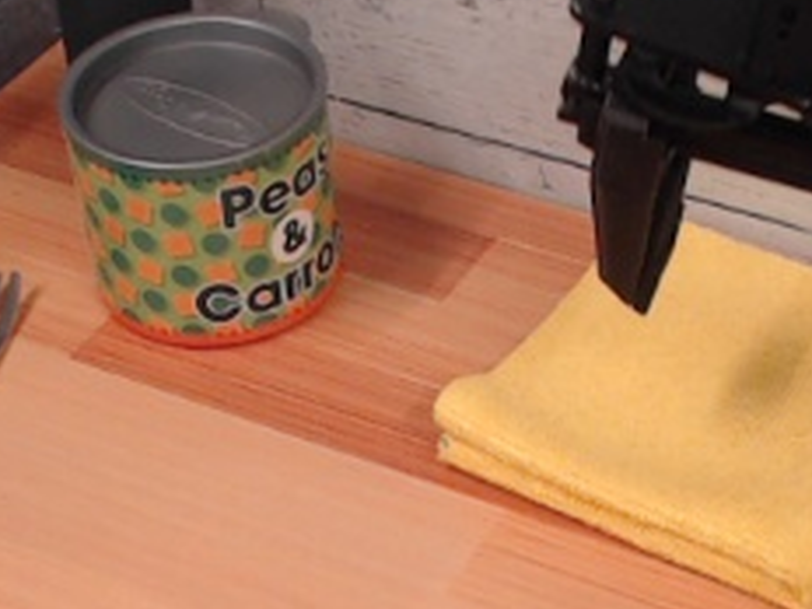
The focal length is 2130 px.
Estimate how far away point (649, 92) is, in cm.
43.2
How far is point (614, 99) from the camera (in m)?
0.431
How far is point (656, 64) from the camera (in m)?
0.433
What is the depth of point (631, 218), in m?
0.448
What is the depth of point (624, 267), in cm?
45.9
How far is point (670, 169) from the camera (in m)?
0.457
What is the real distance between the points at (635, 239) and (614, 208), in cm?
0.9
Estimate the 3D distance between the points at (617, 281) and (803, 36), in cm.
7.6
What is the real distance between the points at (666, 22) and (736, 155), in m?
0.032
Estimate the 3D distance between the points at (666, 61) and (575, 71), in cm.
1.9
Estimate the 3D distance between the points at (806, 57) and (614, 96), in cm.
4.2
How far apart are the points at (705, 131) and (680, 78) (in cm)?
1.4
